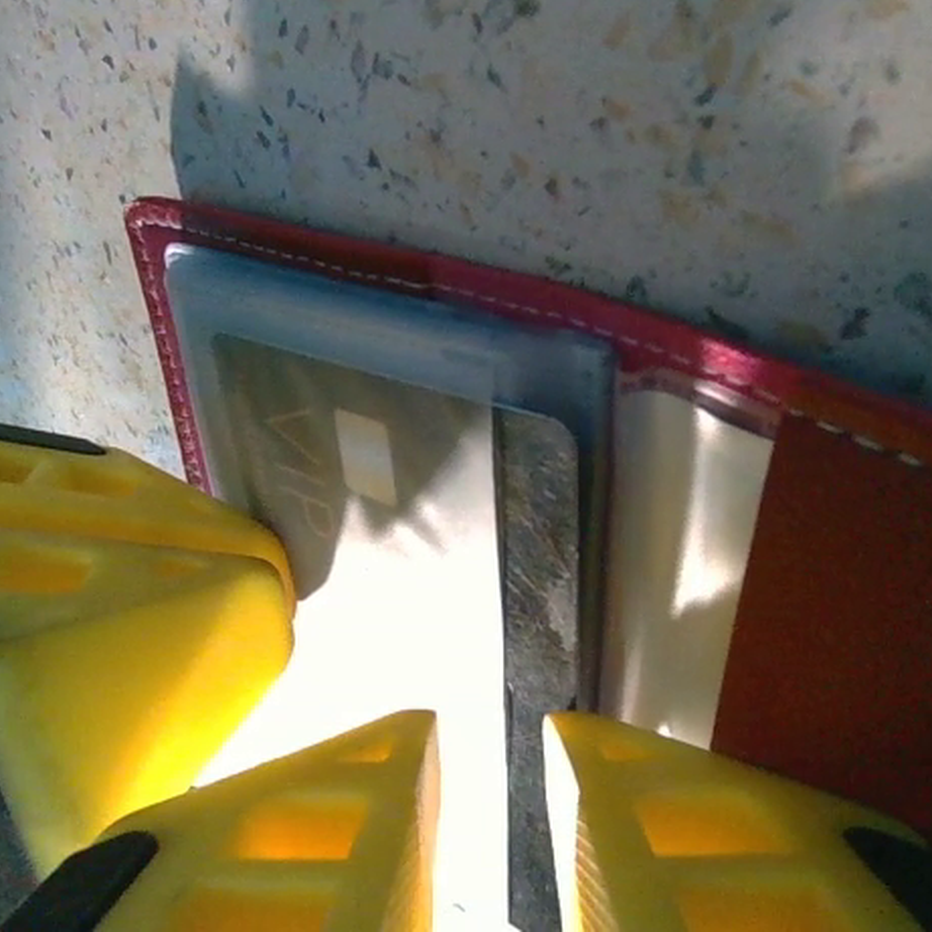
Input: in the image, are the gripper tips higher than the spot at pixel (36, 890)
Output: Yes.
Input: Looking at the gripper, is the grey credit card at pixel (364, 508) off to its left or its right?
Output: I'm going with left.
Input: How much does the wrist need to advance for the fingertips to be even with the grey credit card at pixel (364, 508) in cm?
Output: That'd be 2.0 centimetres.
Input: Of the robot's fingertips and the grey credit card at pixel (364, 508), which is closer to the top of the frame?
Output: The grey credit card at pixel (364, 508) is closer to the top edge than the robot's fingertips.
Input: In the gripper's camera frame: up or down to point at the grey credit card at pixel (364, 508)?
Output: Up, toward the grey credit card at pixel (364, 508).
